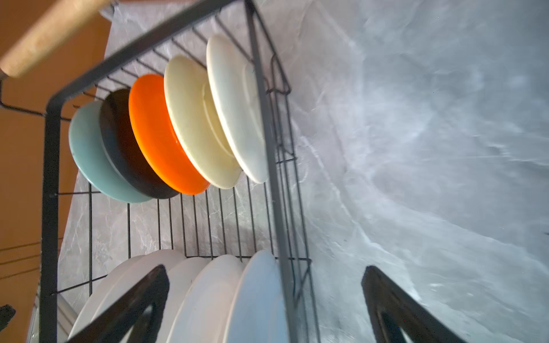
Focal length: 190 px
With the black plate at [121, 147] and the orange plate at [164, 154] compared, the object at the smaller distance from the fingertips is the orange plate.
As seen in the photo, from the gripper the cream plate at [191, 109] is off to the left.
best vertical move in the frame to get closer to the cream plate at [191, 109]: up
